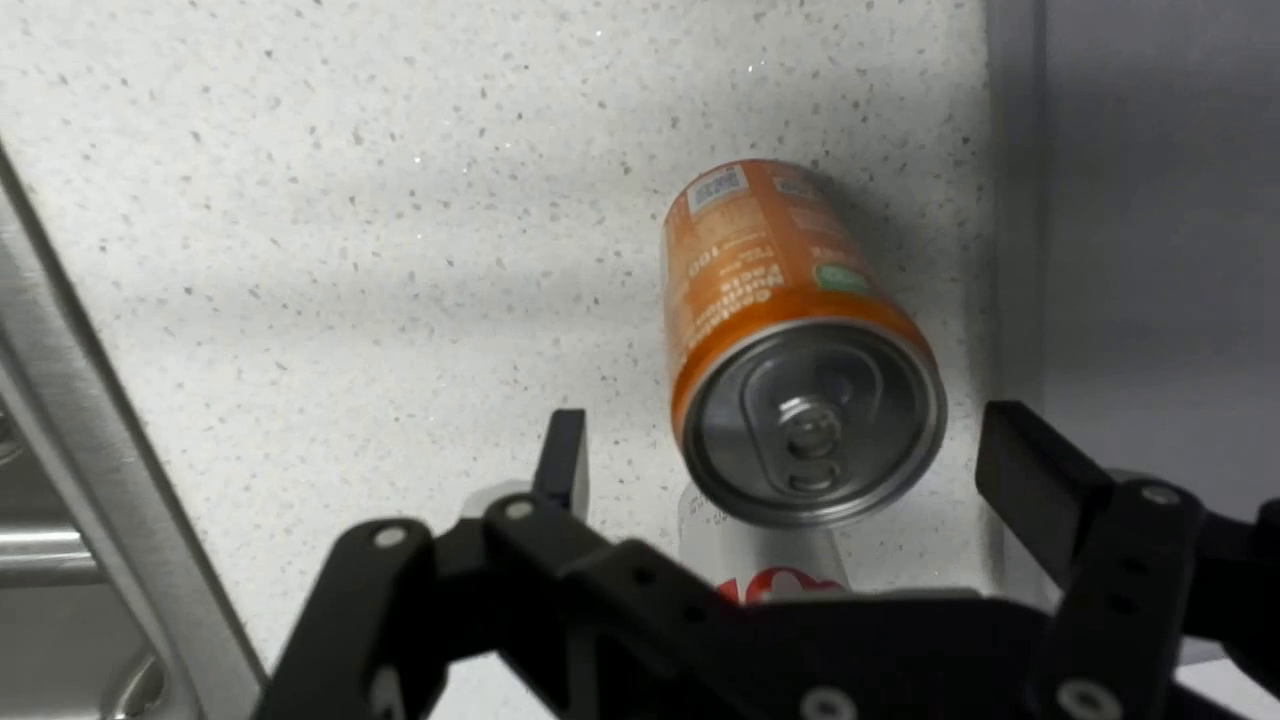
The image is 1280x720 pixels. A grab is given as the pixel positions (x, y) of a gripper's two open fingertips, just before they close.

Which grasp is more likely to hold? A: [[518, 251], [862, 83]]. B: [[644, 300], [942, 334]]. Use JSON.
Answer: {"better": "B", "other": "misses"}

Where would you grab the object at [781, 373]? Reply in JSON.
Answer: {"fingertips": [[634, 401], [951, 300]]}

